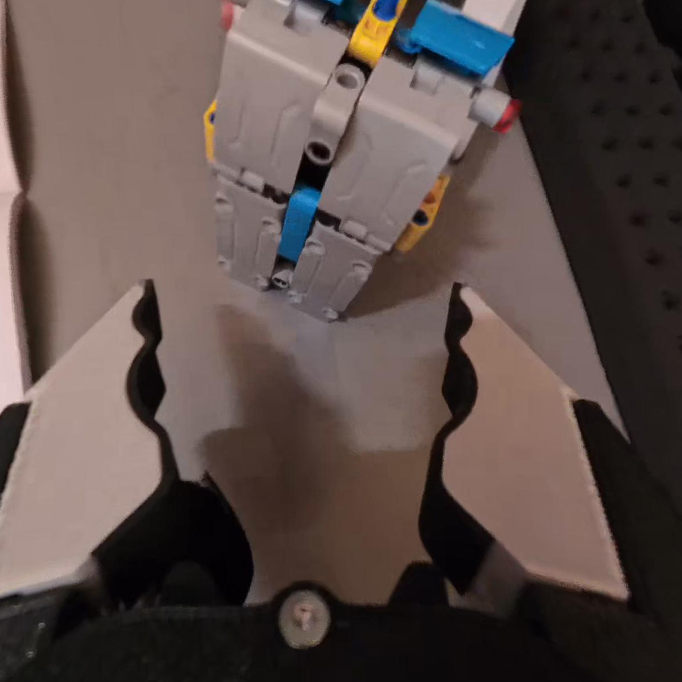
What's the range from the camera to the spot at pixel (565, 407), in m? Looks like 0.090 metres.
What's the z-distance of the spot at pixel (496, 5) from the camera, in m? Around 0.158 metres.
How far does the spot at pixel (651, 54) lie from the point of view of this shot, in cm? The spot at pixel (651, 54) sits about 26.8 centimetres away.
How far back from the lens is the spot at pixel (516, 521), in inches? Its depth is about 2.7 inches.
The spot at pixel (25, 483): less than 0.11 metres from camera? yes
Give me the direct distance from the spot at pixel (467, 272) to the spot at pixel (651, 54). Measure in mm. Around 180 millimetres, point to point.
